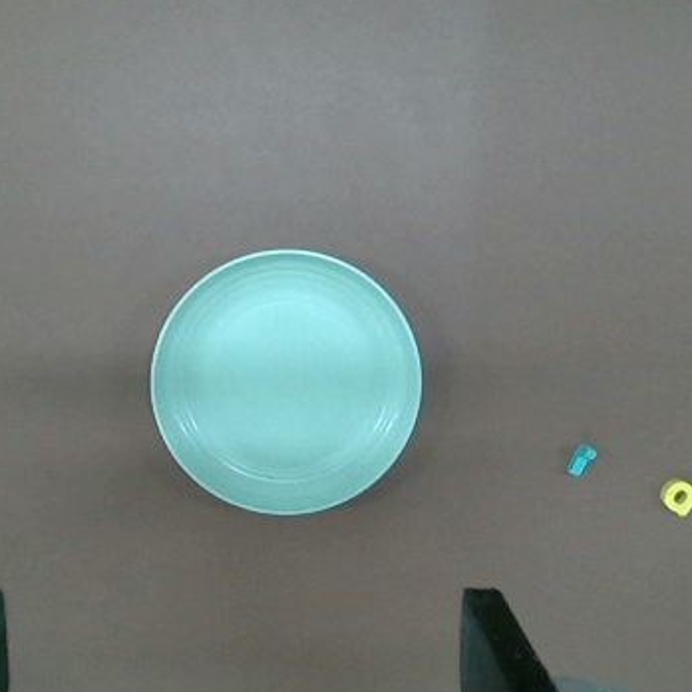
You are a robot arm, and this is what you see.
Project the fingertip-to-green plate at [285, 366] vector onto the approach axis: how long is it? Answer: 42.2 centimeters
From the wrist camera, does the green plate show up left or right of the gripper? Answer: right
